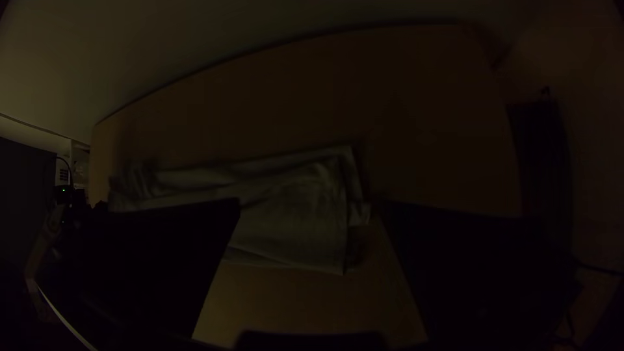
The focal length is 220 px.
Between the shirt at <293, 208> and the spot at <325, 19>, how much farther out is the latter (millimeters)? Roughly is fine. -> approx. 53 mm
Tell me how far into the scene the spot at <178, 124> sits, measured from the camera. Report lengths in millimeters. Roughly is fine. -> approx. 412 mm
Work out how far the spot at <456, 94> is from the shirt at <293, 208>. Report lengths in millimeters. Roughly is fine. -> approx. 316 mm
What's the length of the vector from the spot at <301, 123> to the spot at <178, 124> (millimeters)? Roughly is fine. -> approx. 274 mm
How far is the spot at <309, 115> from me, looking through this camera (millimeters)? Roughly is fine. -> approx. 347 mm
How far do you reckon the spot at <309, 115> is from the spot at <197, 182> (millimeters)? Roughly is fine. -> approx. 235 mm
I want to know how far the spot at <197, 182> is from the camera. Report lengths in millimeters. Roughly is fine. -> approx. 369 mm
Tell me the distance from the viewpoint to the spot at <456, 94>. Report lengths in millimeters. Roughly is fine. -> approx. 298 mm
